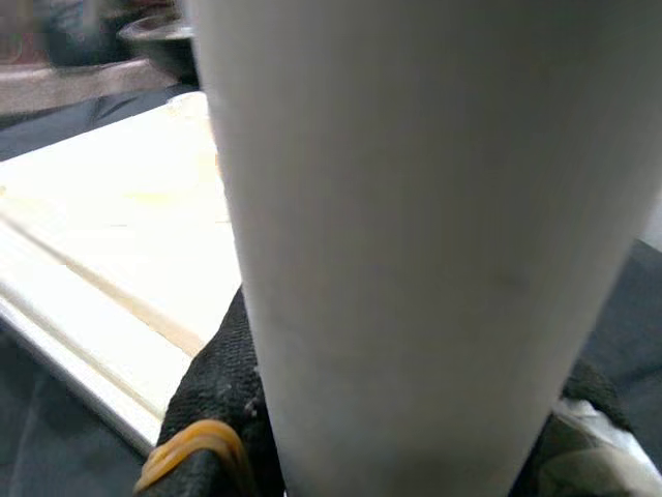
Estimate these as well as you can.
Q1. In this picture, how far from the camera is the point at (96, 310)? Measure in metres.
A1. About 0.224 m

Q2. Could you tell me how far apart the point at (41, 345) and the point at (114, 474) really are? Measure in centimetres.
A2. About 7.4 cm

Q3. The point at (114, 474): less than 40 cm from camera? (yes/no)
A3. Yes

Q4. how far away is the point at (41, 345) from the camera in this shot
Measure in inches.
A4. About 8.3 in

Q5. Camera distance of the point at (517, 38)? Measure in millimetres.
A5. About 37 mm

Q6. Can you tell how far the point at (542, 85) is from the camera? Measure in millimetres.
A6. About 39 mm

